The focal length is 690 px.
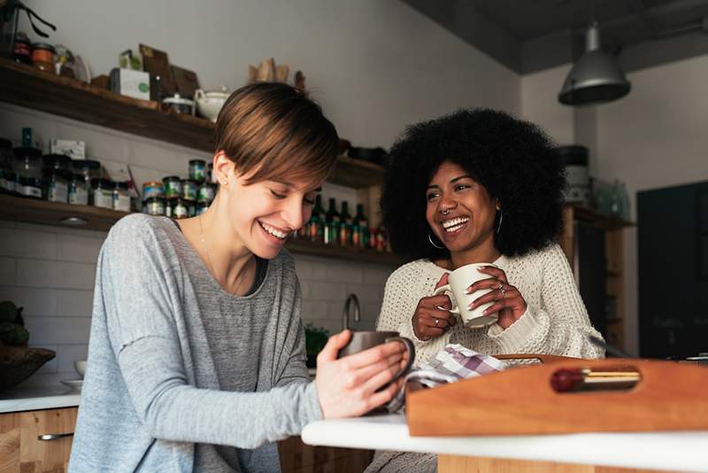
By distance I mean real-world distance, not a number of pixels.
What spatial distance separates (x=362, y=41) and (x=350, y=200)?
1.10 metres

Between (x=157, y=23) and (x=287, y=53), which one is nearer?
(x=157, y=23)

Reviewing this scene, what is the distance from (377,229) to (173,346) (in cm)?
305

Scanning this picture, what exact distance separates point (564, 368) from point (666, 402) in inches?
4.0

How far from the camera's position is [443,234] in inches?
81.7

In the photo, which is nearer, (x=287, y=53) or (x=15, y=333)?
(x=15, y=333)

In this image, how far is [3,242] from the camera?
8.33 ft

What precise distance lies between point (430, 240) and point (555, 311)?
20.3 inches

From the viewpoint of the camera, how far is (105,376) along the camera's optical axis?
1138mm

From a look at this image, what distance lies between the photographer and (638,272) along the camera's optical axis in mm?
6012

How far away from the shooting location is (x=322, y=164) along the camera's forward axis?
119 cm

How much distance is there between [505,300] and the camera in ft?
5.45

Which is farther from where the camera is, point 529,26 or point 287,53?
point 529,26

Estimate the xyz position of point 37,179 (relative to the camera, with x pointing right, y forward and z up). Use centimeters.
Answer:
(-112, 243, 20)

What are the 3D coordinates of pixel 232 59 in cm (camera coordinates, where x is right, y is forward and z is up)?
(-63, 358, 92)

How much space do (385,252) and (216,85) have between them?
1.35m

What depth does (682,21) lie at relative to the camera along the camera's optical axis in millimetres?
5609

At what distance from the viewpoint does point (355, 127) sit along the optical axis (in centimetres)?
436

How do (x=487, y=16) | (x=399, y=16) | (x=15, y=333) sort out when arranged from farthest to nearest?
(x=487, y=16), (x=399, y=16), (x=15, y=333)

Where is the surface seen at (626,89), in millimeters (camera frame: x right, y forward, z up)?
(1718, 4344, 925)

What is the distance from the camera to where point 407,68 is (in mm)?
4902

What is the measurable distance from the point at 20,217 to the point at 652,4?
484cm

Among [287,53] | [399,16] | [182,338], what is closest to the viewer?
[182,338]
